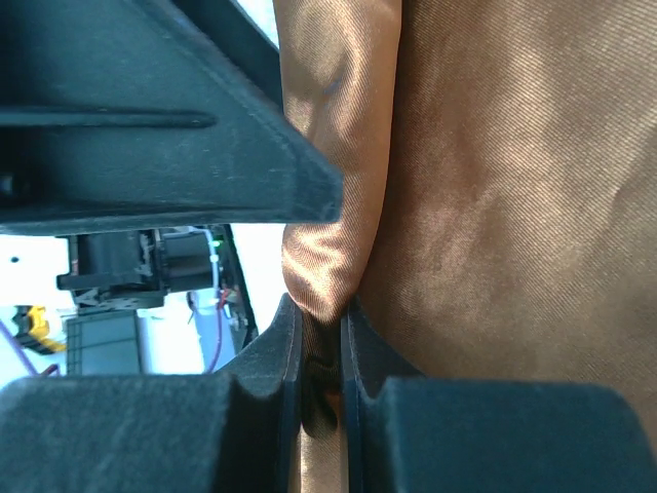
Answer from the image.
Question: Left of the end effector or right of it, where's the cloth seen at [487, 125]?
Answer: right

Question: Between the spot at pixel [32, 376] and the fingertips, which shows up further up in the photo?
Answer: the fingertips

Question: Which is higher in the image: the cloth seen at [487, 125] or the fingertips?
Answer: the cloth seen at [487, 125]

